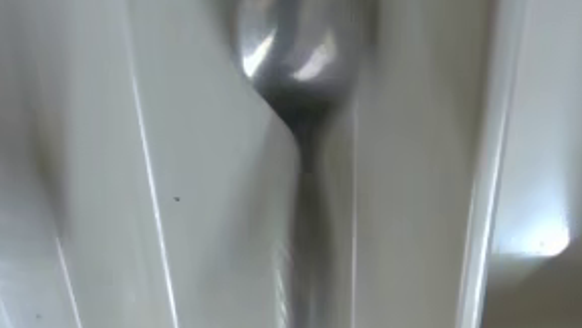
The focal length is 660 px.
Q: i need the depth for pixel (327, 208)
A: 16.9cm
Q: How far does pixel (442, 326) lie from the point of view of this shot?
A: 15.1cm
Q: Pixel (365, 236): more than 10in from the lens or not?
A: No
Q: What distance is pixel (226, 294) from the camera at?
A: 18.0cm
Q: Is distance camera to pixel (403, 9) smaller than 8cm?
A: No
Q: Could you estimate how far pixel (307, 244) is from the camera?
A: 17.3cm
